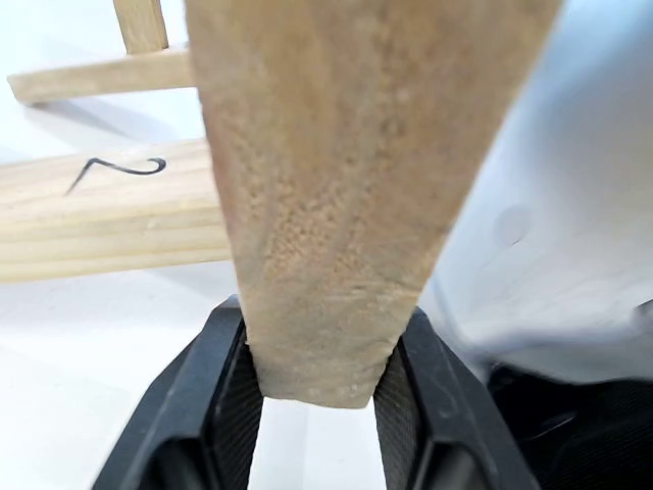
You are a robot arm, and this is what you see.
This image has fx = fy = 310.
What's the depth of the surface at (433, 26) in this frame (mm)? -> 33 millimetres from the camera.
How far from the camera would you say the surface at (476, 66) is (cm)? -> Roughly 3.5 centimetres from the viewpoint.
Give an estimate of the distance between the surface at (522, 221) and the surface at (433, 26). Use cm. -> It's about 14.7 centimetres.
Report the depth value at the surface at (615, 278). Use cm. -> About 11.8 centimetres.
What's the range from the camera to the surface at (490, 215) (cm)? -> I'd say 17.1 centimetres.
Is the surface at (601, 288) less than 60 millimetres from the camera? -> Nope.
